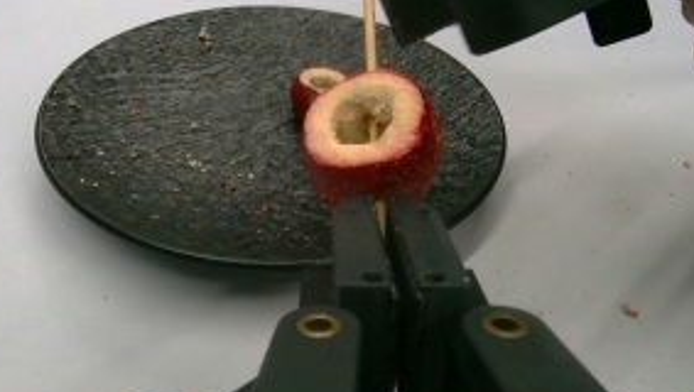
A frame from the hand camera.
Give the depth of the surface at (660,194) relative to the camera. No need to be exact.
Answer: Estimated at 10 in.
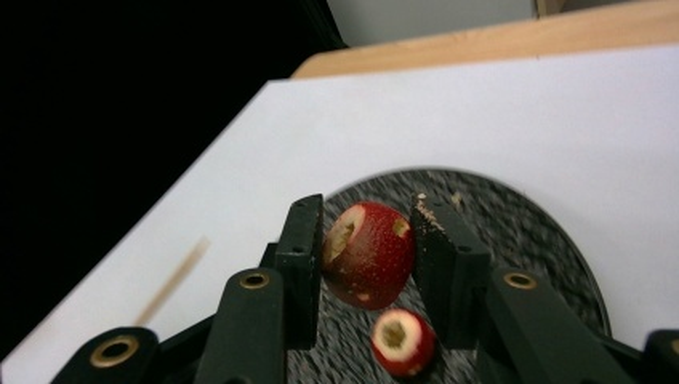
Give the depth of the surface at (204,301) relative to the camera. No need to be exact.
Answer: Estimated at 12 in.
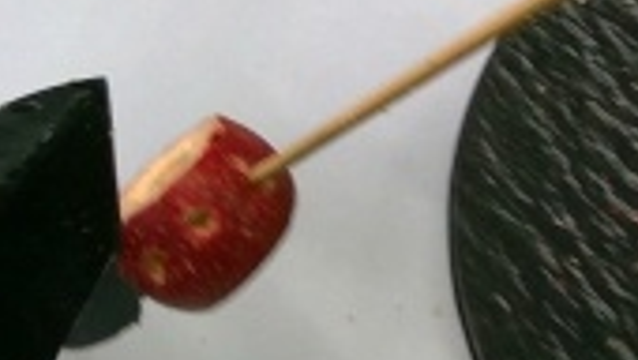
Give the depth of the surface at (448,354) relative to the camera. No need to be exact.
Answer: Estimated at 8 in.
